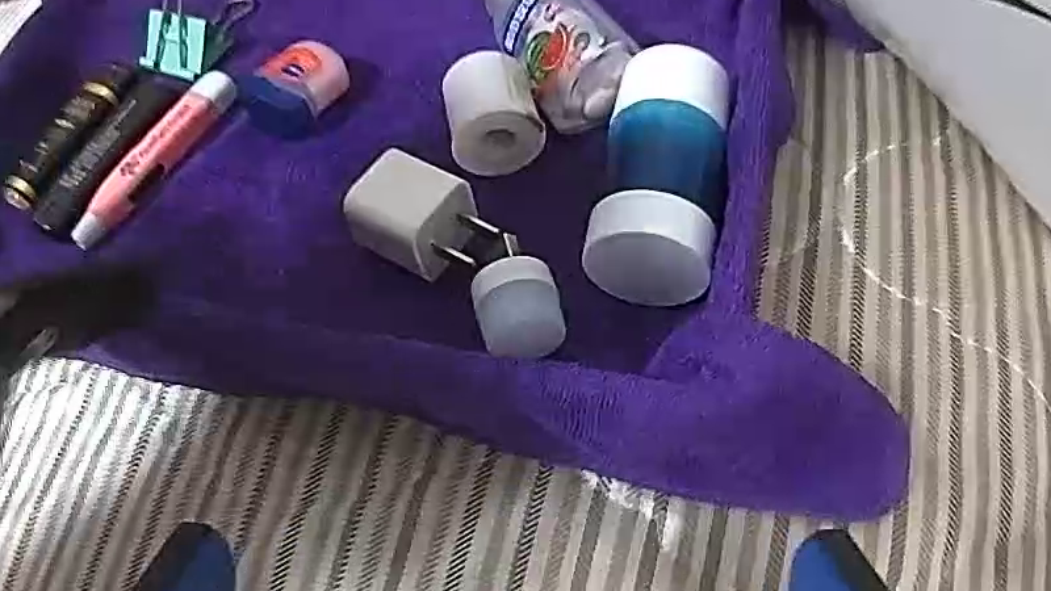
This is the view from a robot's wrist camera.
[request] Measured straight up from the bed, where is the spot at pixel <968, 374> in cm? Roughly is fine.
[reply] 0
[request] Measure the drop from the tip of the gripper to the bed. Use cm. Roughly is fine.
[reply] 8
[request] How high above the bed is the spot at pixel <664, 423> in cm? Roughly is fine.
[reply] 3
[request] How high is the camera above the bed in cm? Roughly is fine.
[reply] 20
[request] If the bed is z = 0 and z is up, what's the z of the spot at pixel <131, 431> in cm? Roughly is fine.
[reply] 0
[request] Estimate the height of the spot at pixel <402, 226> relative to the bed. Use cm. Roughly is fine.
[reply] 3
